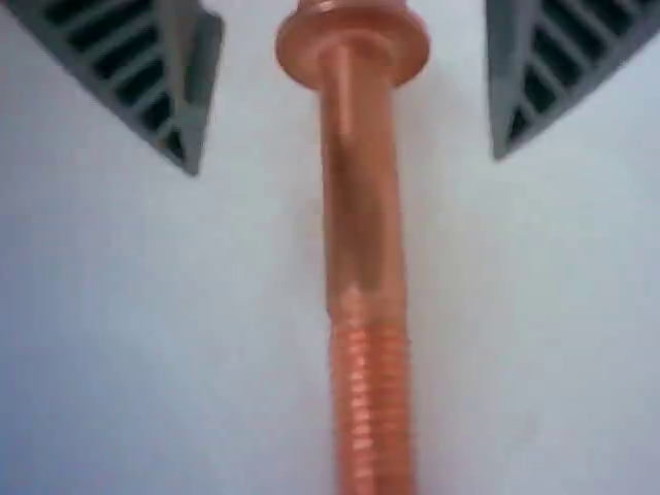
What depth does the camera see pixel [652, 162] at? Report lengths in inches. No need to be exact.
5 in
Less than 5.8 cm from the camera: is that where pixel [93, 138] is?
no
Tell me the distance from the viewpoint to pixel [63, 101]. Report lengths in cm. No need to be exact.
14 cm
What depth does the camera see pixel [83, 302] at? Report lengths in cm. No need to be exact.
17 cm
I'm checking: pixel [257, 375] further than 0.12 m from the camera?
yes
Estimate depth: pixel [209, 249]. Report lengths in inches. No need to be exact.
6 in
